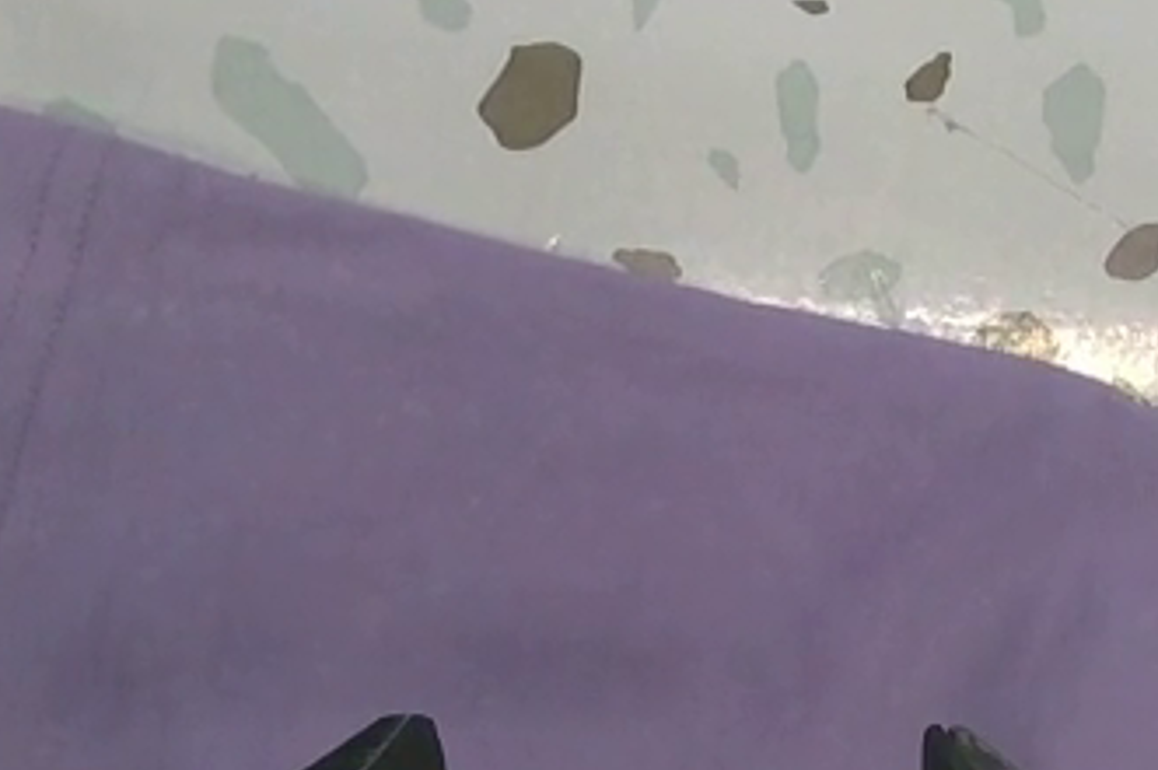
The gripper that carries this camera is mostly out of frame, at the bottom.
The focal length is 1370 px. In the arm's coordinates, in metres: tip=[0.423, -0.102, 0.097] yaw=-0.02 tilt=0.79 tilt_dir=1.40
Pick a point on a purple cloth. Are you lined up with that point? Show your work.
Purple cloth: at (253, 470)
Spot straight below the gripper: (620, 638)
Error right in the image ≈ -0.059 m
Error up in the image ≈ 0.028 m
Image right, in the arm's axes = (cos(yaw), sin(yaw)) = (cos(-0.02), sin(-0.02)) = (1.000, -0.020)
Image up, in the arm's axes = (-sin(yaw), cos(yaw)) = (0.020, 1.000)
Move = error right × image right + error up × image up = -0.059 × (1.000, -0.020) + 0.028 × (0.020, 1.000) = (-0.058, 0.029) m
New position = tip + move = (0.423, -0.102) + (-0.058, 0.029) = (0.365, -0.073) m
Distance to move = √((-0.058)² + 0.029²) = 0.065 m
Lined up (within 0.02 m)? 0.065 ≥ 0.02, so no
